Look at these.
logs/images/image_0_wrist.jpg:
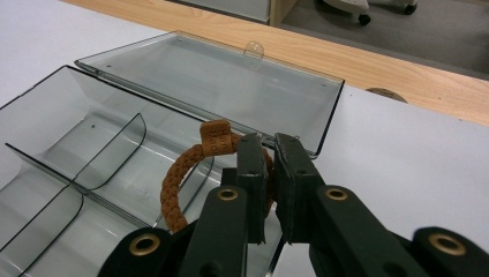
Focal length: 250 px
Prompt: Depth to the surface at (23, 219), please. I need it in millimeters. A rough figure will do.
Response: 155

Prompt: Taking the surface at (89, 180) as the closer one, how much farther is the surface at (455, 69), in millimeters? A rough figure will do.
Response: 1108

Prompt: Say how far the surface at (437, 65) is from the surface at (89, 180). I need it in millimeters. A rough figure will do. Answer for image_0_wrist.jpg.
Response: 1614

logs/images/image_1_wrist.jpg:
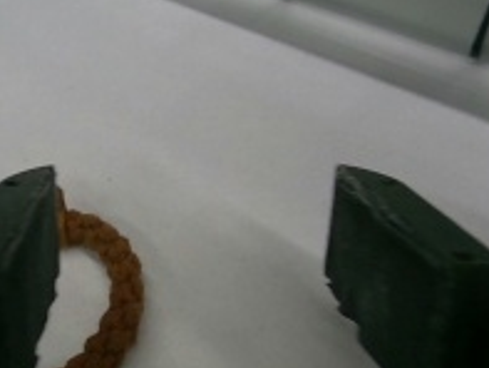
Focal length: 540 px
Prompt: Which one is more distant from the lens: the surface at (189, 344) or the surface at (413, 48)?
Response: surface at (413, 48)

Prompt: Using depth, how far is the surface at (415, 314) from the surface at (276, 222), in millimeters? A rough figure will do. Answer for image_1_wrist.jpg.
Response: 60

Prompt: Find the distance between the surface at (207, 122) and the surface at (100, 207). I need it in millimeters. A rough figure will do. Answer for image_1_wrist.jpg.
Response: 38

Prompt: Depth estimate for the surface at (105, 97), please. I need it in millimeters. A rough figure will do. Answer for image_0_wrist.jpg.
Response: 182

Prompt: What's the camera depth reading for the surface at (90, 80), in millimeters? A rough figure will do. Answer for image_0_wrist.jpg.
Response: 173

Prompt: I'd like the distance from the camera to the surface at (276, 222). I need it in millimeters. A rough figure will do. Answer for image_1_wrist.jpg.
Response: 135

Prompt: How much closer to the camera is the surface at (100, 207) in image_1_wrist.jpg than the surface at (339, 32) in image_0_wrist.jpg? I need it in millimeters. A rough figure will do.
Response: 1315

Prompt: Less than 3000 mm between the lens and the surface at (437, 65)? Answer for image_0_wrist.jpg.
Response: yes

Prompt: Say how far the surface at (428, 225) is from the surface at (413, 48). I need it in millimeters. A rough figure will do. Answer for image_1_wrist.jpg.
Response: 94

